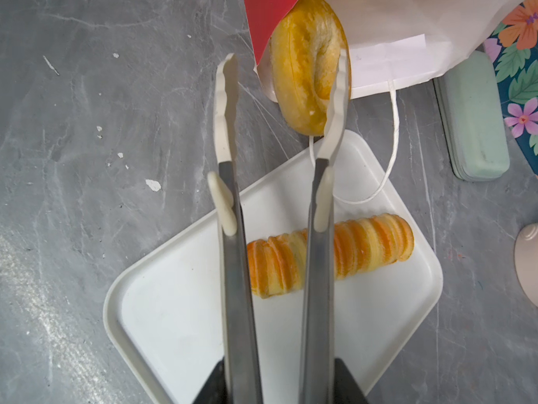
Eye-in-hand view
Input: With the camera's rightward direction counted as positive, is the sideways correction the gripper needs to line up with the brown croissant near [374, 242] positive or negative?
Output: Positive
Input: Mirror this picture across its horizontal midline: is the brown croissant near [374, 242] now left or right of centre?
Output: Right
